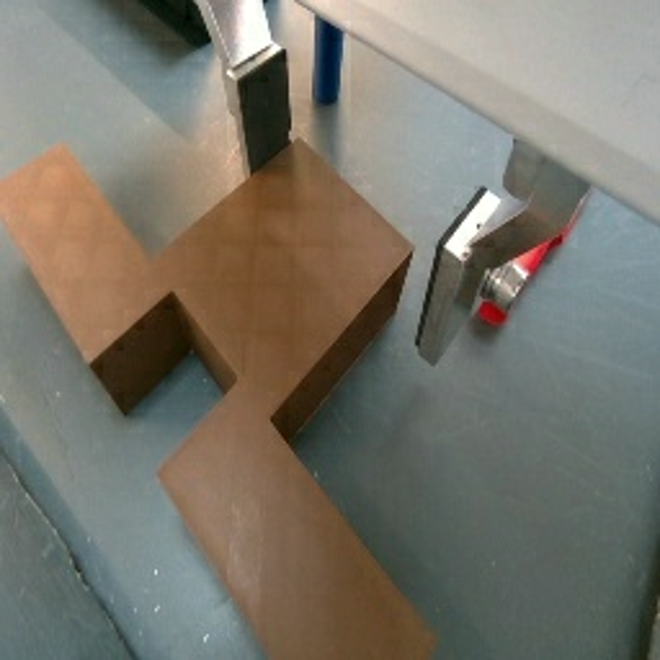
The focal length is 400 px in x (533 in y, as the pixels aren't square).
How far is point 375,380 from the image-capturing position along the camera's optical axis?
0.518ft

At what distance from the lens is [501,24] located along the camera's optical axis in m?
0.062

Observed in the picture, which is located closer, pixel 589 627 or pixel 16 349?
pixel 589 627

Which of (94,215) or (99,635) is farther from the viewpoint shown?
(94,215)

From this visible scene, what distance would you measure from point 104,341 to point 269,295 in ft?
0.179

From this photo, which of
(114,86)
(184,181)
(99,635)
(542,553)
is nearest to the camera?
(99,635)

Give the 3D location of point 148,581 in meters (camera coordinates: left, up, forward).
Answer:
(0.055, -0.060, 0.126)

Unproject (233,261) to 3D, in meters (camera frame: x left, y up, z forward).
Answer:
(0.033, 0.019, 0.150)

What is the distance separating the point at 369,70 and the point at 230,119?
0.281ft

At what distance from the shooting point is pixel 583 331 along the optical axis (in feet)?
0.565

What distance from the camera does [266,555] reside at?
0.109 m

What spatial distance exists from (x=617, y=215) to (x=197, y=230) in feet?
0.665

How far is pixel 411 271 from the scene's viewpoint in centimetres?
18.0

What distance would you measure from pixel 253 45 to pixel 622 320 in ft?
0.582

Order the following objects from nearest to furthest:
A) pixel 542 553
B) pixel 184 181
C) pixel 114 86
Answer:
pixel 542 553, pixel 184 181, pixel 114 86

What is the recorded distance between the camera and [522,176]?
0.311ft

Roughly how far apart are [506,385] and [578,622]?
63 mm

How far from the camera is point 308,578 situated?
0.353ft

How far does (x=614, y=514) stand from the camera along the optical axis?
0.468 feet

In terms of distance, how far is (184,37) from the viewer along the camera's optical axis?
237 mm

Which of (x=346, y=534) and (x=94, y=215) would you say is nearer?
(x=346, y=534)

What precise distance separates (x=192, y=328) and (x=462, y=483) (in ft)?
0.344

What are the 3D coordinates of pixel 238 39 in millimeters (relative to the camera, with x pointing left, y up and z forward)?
(30, 79, 144)
